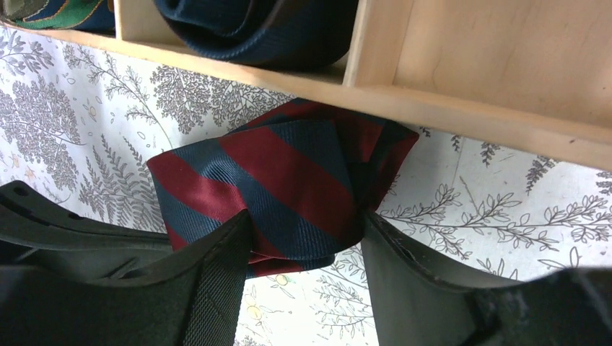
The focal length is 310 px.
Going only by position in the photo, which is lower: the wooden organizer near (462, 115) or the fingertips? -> the fingertips
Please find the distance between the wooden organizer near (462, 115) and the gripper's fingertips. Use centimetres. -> 8.7
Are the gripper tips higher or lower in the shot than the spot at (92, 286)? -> higher
